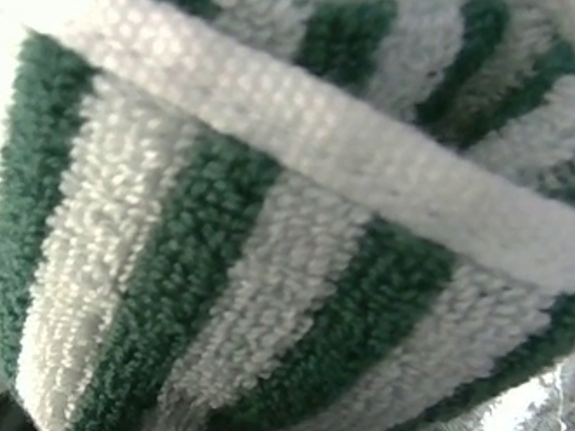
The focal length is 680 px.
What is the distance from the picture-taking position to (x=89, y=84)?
6.4 centimetres

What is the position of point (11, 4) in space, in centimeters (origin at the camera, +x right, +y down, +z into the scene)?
(-2.7, -2.0, 6.5)

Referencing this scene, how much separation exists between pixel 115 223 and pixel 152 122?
0.012m

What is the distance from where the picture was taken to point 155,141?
0.214 feet

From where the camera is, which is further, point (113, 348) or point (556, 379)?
point (556, 379)

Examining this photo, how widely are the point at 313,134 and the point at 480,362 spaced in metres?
0.032

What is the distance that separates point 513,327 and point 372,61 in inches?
1.20

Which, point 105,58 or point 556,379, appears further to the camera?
point 556,379

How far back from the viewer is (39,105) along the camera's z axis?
0.066 m

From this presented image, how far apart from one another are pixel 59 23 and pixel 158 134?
1.4 cm

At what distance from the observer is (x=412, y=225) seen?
6.6 centimetres

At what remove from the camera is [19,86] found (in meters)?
0.066

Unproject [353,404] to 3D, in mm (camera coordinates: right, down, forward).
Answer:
(8, 22, 80)

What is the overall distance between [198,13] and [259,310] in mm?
30

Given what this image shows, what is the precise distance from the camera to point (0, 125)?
0.226ft

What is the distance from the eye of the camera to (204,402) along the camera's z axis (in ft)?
0.259

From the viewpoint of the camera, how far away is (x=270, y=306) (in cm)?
7.2

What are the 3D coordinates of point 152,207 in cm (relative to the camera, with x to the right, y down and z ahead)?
(-1.4, -0.1, 6.8)

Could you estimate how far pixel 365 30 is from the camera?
0.066 metres

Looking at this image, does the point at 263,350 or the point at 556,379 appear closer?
the point at 263,350

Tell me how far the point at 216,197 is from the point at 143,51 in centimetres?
1.5
